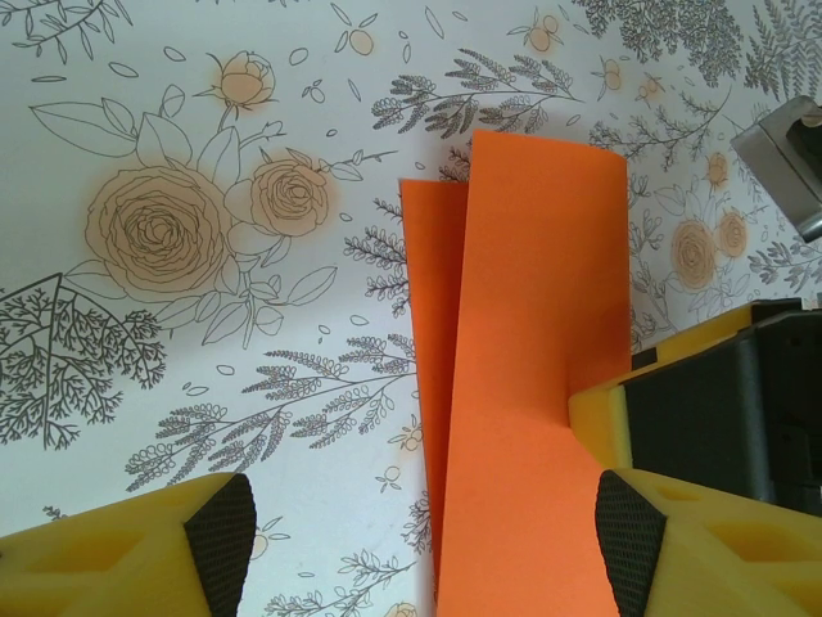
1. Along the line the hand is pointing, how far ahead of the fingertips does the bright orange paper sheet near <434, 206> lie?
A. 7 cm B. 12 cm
B.
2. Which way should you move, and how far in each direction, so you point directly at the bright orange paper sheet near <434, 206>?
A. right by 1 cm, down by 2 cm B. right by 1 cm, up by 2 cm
B.
